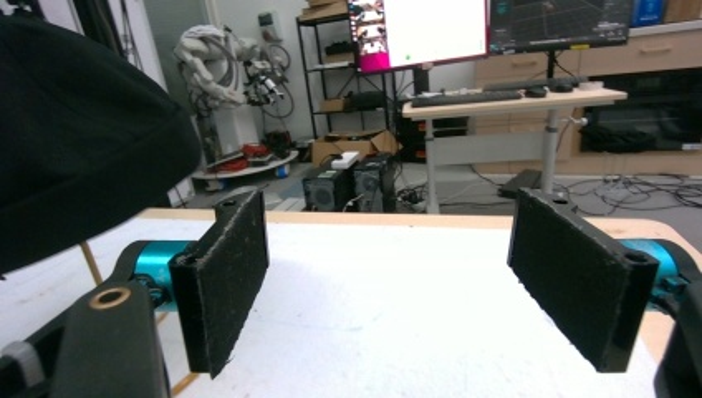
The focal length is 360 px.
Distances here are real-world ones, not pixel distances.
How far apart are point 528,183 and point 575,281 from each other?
2398 millimetres

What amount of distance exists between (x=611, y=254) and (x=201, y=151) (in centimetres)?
24.9

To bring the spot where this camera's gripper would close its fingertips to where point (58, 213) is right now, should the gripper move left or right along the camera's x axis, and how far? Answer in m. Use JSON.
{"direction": "left", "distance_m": 0.158}

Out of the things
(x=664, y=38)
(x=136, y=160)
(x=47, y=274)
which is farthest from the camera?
(x=664, y=38)

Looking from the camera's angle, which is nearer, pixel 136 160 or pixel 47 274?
pixel 136 160

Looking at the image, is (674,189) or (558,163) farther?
(558,163)

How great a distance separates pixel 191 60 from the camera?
273.4 centimetres

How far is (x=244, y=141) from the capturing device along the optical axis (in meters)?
3.266

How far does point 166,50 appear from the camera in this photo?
2.900m

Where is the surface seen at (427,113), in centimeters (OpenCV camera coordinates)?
(30.9, -34.0, 144.5)

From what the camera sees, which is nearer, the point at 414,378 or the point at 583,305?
the point at 583,305

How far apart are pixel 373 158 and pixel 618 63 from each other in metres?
1.559

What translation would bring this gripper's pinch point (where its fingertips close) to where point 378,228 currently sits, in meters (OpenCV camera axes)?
(0.028, 0.033, 0.370)

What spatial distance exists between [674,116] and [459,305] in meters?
2.607

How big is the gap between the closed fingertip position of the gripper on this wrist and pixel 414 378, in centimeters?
18.6

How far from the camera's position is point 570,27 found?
155.3 centimetres

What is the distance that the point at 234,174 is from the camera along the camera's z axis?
294.6cm

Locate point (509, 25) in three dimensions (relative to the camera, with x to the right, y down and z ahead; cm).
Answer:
(74.0, -80.8, 167.5)

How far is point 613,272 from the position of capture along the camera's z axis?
6.8cm

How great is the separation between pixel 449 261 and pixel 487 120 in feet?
7.609

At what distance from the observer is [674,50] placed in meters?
1.993

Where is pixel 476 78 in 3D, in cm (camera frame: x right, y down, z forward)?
(84.0, -80.4, 241.4)

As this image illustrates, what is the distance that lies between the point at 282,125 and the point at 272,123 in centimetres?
11.2

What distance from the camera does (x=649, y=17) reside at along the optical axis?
80.65 inches

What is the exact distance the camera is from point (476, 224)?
46.1 centimetres

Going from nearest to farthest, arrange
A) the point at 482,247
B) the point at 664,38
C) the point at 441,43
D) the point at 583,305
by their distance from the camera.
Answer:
the point at 583,305
the point at 482,247
the point at 441,43
the point at 664,38

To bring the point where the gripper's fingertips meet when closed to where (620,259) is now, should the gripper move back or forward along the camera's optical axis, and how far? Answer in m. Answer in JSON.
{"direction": "back", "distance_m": 0.046}
